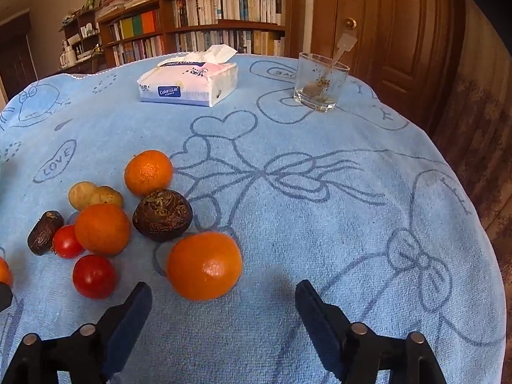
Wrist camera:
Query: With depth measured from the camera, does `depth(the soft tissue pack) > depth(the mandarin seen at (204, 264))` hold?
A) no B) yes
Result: B) yes
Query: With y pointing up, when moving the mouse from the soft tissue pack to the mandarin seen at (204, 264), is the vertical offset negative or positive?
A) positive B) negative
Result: B) negative
